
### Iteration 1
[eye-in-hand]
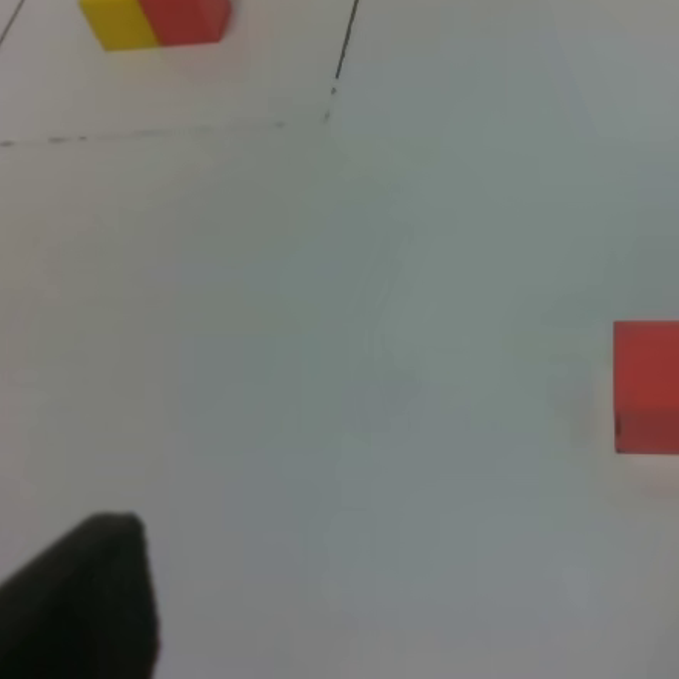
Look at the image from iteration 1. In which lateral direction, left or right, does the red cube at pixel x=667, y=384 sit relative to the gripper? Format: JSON {"estimate": "right"}

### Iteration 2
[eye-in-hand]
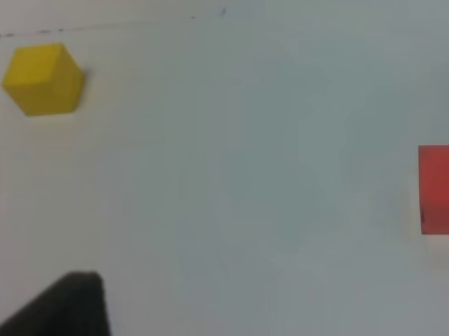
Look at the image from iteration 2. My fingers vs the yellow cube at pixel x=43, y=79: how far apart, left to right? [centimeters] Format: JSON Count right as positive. {"right_cm": -17.8}
